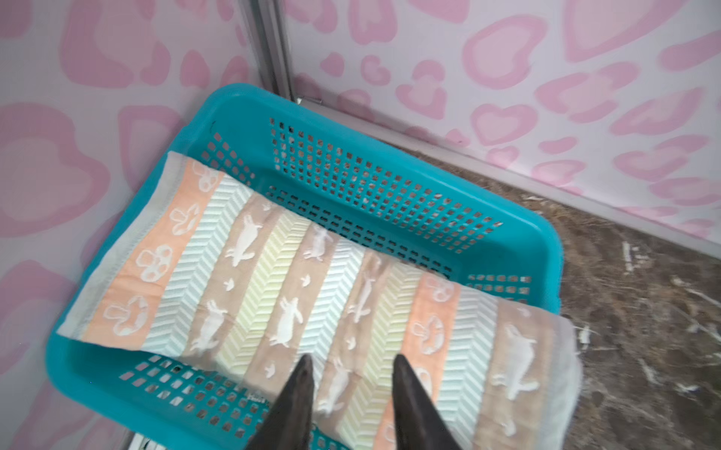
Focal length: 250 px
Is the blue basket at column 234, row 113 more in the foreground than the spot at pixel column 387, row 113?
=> yes
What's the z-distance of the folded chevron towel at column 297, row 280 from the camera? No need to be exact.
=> 234 mm
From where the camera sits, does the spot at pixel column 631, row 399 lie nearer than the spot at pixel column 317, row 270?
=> no
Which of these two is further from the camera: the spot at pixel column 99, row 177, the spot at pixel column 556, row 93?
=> the spot at pixel column 556, row 93
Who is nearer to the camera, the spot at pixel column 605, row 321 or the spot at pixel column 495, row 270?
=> the spot at pixel column 495, row 270
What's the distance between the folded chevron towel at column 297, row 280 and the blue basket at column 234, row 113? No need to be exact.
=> 163 mm
